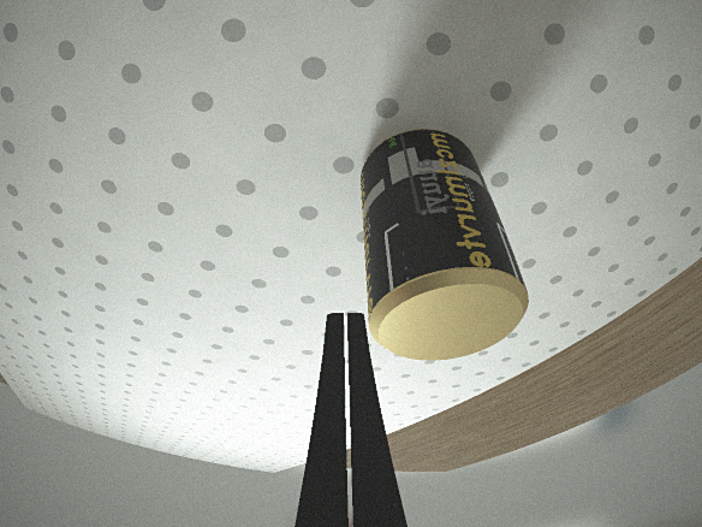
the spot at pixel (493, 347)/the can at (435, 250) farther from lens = spot at pixel (493, 347)
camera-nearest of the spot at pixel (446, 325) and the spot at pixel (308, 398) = spot at pixel (446, 325)
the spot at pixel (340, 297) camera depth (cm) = 33.7
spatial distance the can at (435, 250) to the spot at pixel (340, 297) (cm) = 19.7
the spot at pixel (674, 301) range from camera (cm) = 165.6
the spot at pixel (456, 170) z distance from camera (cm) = 18.2
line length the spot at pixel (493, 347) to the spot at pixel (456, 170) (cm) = 30.5
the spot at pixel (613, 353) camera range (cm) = 210.3
